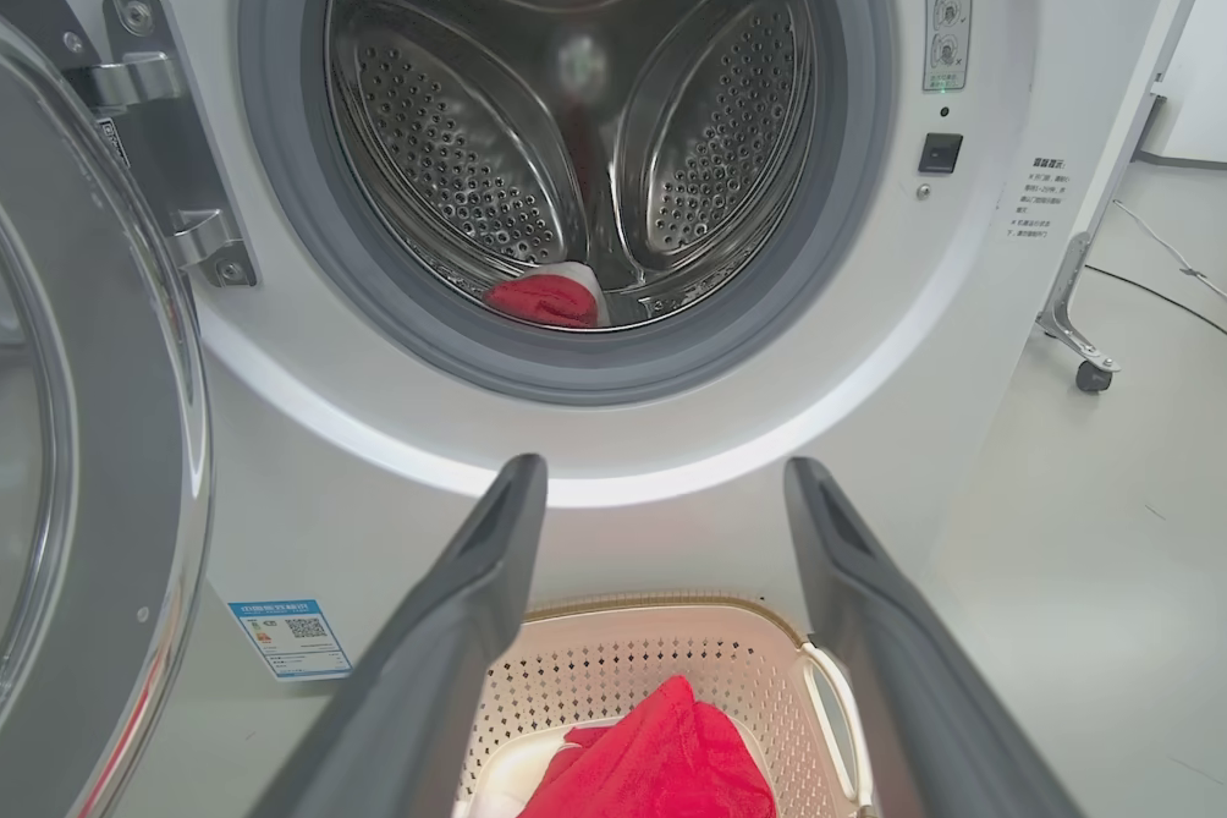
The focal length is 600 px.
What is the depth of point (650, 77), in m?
0.565
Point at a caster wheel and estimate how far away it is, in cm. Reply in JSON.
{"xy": [1091, 378], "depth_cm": 98.4}
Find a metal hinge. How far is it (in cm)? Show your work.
Position in the image: (135, 91)
Edge pixels: (104, 0), (192, 269)
Apparent span = √((192 - 104)² + (269 - 0)²) = 283 px
Physical span ≈ 11.3 cm
Depth = focal length · physical span / apparent span = 600 · 11.3 / 283 = 24.0 cm
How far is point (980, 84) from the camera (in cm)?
29.7
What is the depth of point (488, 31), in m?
0.548
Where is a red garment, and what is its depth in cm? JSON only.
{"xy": [656, 769], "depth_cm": 40.8}
